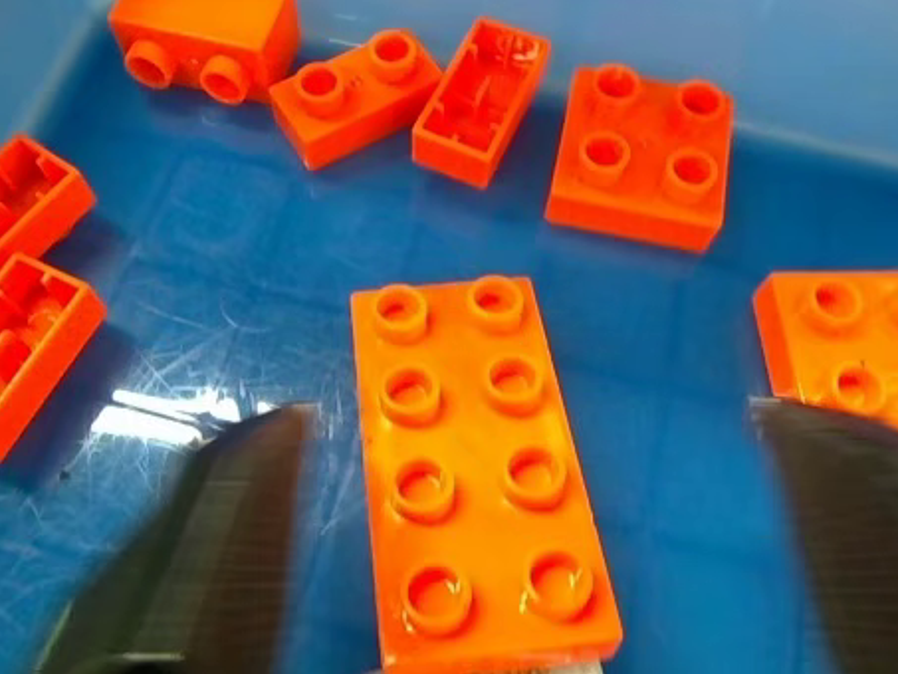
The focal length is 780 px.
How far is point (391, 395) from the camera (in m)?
0.128
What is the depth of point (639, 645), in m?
0.122
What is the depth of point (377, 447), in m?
0.123
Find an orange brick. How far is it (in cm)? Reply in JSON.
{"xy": [488, 560], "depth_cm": 11.4}
